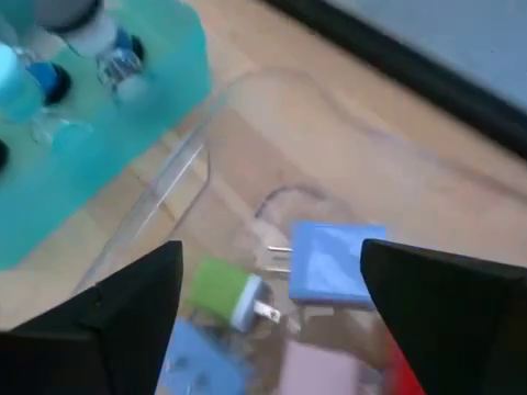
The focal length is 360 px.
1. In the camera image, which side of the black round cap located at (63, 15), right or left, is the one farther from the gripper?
left
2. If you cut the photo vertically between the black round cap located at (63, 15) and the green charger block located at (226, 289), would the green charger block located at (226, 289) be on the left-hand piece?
no
